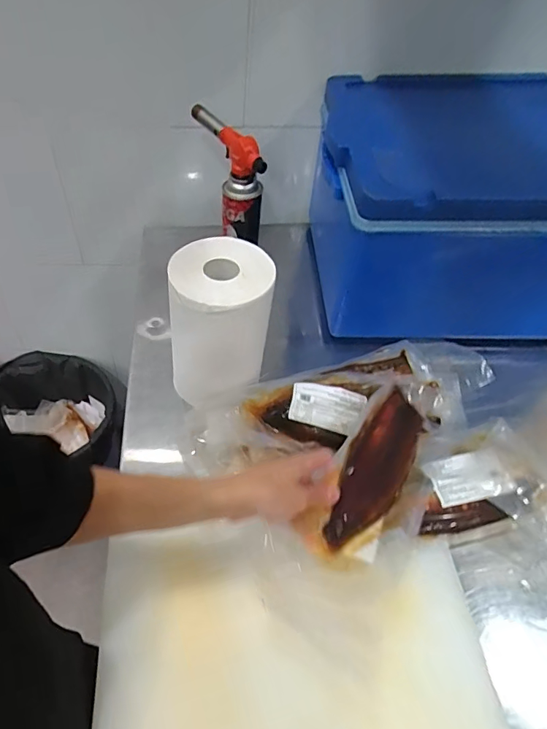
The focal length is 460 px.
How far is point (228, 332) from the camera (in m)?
0.54
